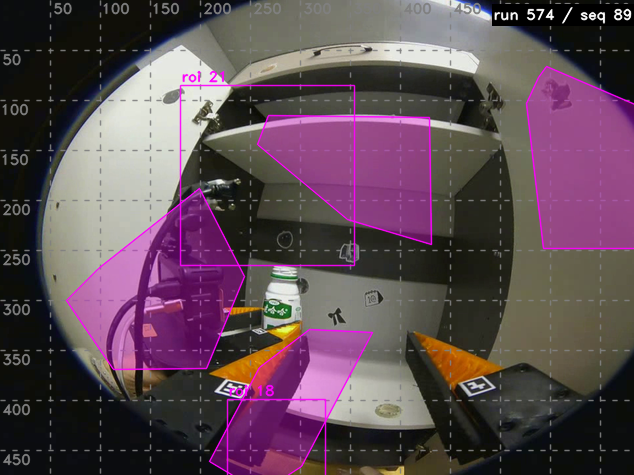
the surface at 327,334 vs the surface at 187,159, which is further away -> The surface at 327,334, I'd say.
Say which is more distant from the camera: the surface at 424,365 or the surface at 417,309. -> The surface at 417,309.
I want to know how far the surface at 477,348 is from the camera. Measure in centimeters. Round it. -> It's 17cm away.
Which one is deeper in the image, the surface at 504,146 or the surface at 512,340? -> The surface at 504,146.
